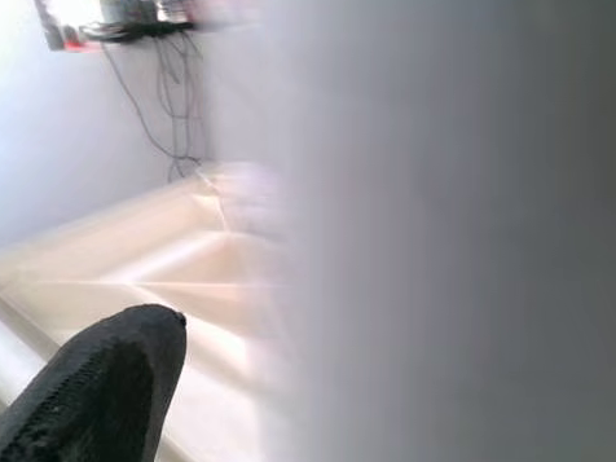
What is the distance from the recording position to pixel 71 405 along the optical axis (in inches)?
2.53

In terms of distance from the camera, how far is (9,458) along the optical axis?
2.28 inches

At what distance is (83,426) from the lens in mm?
65

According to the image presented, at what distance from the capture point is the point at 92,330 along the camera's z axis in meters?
0.08

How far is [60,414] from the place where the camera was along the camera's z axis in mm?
63

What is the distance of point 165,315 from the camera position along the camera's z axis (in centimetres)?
9.1

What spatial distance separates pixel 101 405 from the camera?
0.07 meters

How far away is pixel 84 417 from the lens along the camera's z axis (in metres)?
0.07

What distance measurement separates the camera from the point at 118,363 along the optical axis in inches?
2.84
